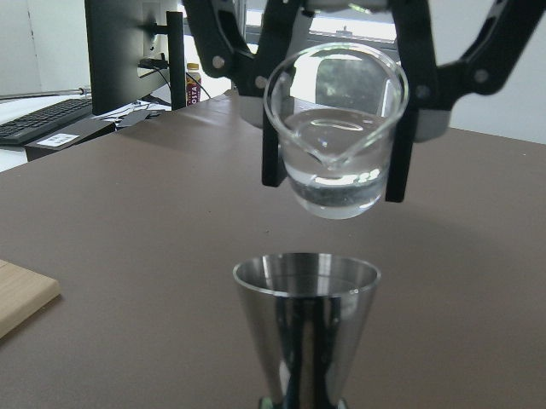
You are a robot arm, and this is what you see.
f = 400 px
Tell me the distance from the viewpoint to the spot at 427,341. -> ~38 centimeters
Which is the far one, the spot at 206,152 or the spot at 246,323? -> the spot at 206,152
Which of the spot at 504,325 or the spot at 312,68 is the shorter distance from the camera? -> the spot at 312,68
